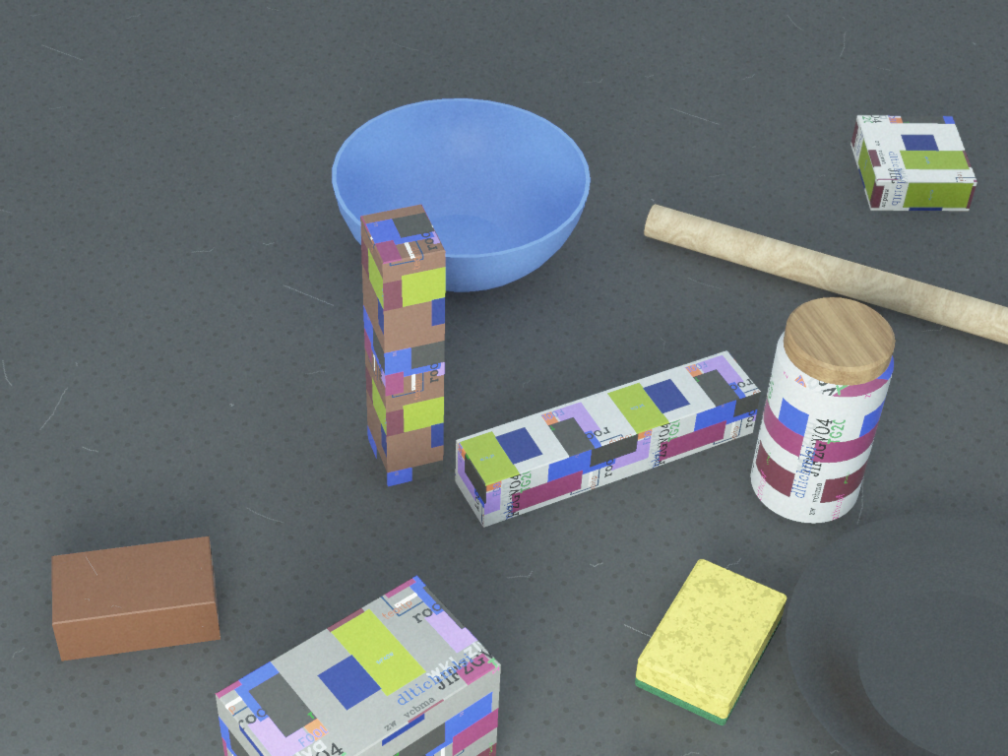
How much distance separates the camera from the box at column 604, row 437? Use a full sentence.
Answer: The box at column 604, row 437 lies at roughly 1.05 m from the camera.
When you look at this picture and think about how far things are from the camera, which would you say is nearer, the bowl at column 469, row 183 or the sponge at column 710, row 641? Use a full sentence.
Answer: Comparing the bowl at column 469, row 183 with the sponge at column 710, row 641, the nearer to the camera is the sponge.
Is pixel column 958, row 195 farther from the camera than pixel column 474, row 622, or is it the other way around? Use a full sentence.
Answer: Of the pair pixel column 958, row 195 and pixel column 474, row 622, the one farther out is pixel column 958, row 195.
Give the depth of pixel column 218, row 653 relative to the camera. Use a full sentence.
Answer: The z-distance from the camera to pixel column 218, row 653 is 0.97 m.
